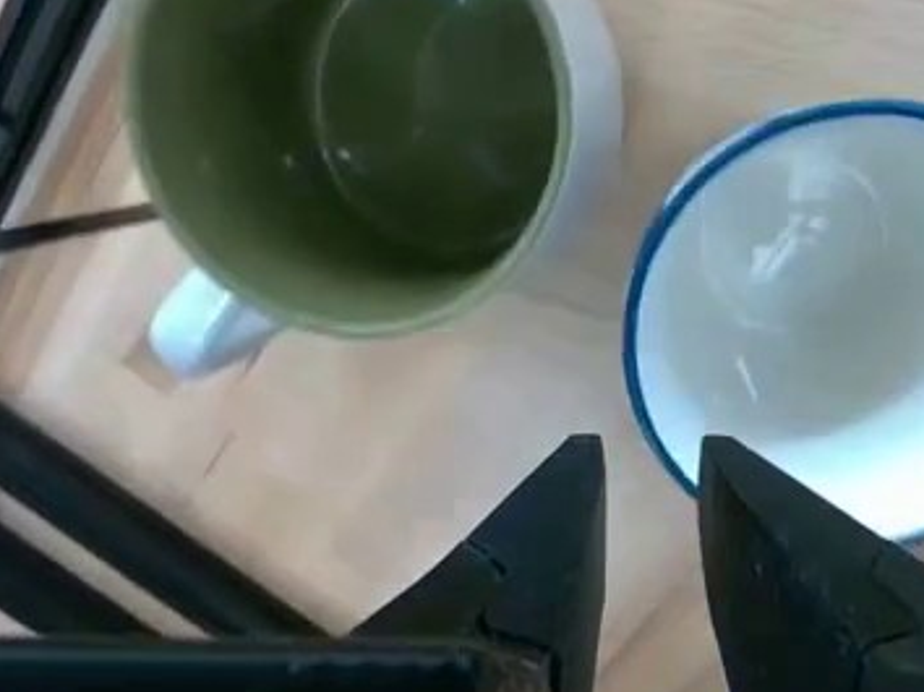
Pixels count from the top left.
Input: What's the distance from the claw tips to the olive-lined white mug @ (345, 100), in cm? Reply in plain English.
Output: Measured at the fingertips, my distance to the olive-lined white mug @ (345, 100) is 18.8 cm.
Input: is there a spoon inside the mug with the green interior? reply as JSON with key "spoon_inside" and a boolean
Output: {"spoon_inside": false}
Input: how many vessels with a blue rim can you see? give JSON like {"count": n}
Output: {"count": 1}
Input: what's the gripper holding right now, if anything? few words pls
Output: nothing, the jaws are empty
